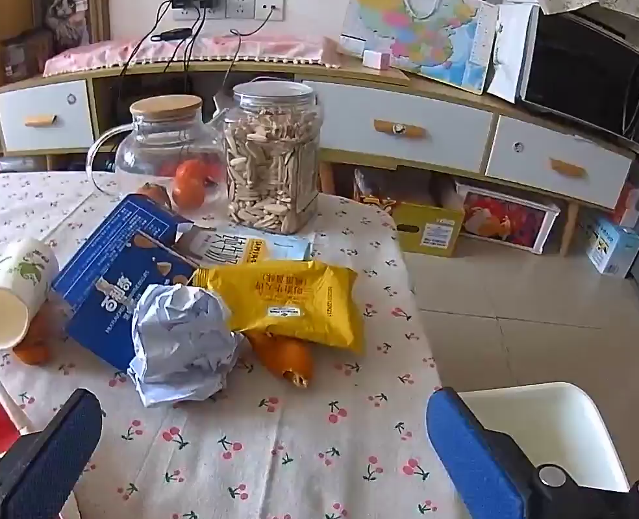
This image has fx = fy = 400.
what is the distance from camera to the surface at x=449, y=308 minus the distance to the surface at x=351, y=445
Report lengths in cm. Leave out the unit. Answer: 60.3
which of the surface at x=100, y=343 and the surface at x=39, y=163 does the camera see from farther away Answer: surface at x=39, y=163
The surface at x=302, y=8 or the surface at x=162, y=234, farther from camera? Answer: surface at x=302, y=8
